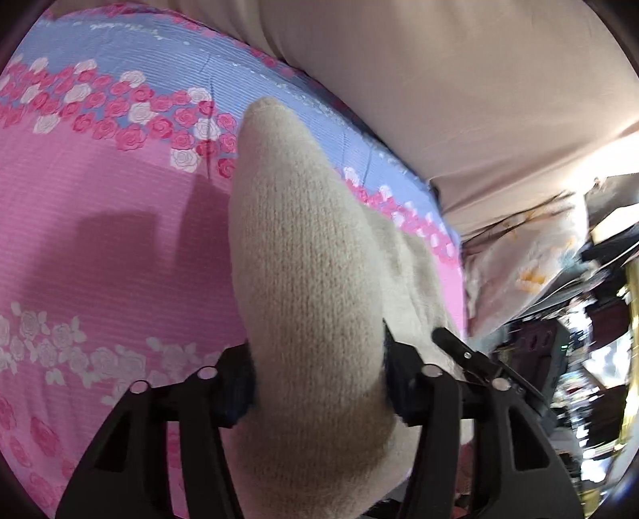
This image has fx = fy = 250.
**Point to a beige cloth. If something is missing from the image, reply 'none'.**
(440, 80)

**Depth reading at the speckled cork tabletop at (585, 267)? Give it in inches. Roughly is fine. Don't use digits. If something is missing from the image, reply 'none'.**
none

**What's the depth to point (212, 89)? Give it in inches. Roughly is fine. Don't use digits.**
Ten inches

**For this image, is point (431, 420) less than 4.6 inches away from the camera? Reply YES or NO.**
YES

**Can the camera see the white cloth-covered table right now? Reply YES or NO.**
NO

